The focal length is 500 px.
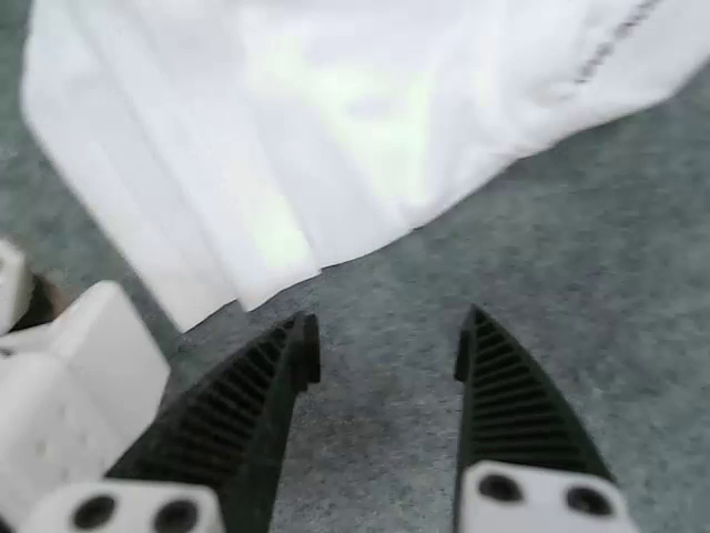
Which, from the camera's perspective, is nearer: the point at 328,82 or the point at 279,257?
the point at 328,82

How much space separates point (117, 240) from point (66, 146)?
0.035 metres

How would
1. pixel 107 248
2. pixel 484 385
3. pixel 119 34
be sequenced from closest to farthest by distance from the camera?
pixel 484 385
pixel 119 34
pixel 107 248

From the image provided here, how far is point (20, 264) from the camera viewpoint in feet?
0.544

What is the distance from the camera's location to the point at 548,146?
0.604 feet

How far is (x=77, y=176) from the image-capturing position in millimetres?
167

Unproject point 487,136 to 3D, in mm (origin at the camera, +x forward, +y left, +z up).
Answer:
(180, -49, 44)

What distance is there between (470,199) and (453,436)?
11.7cm

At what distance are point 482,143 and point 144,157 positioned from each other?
11.6 centimetres

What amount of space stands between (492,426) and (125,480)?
6.1 cm

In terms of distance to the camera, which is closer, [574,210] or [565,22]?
[565,22]

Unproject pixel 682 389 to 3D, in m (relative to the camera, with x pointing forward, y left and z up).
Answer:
(0.244, -0.161, -0.062)

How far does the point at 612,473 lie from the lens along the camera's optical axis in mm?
262

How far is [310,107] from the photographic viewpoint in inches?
6.60

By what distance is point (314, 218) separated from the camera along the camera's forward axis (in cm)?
18.4

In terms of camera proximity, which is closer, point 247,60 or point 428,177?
point 247,60

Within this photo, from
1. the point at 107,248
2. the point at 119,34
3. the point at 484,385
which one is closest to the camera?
the point at 484,385

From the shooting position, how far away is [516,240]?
19.9 centimetres

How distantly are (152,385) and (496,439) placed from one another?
0.121 m

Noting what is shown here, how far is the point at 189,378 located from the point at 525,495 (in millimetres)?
161

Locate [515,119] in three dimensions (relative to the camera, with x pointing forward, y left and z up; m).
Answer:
(0.178, -0.058, 0.050)

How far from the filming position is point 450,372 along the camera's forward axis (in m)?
0.222

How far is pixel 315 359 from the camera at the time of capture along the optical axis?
129 millimetres
